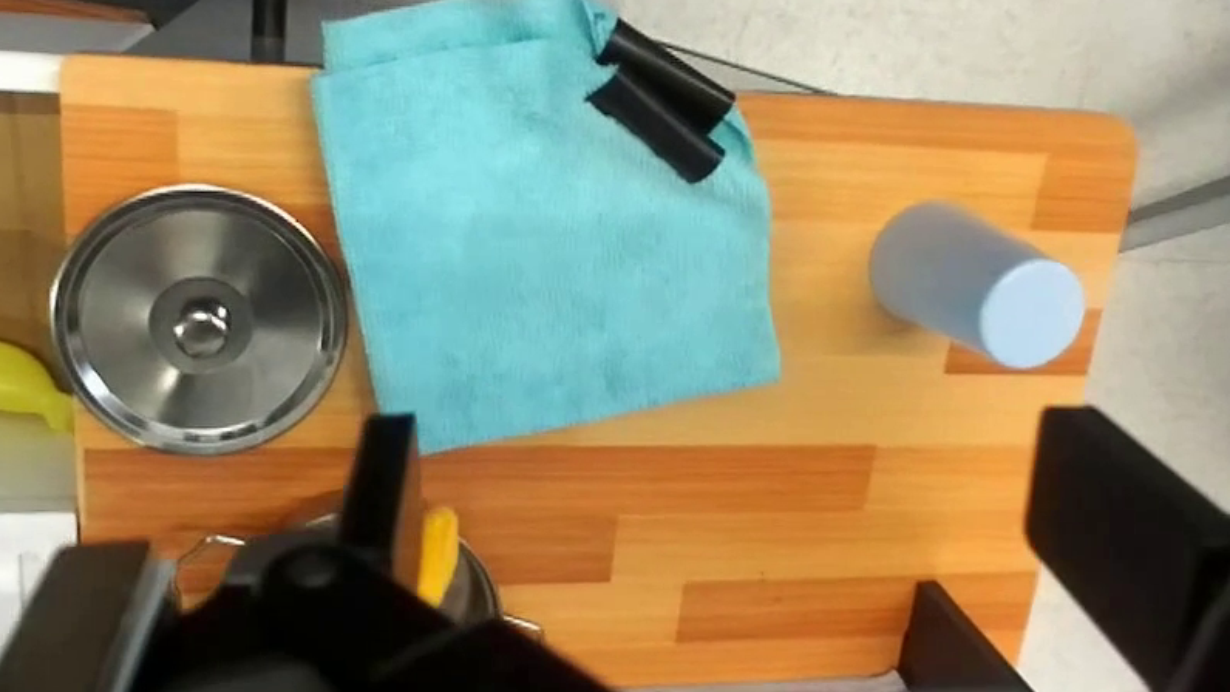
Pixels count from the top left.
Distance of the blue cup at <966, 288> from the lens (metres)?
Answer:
0.403 metres
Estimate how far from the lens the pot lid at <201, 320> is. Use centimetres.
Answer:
40.5 centimetres
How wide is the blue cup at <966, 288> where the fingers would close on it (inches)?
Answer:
1.7 inches
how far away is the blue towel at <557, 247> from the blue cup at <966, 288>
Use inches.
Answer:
5.8 inches
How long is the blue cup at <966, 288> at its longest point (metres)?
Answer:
0.081 metres
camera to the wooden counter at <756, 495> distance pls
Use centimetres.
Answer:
48.3 centimetres
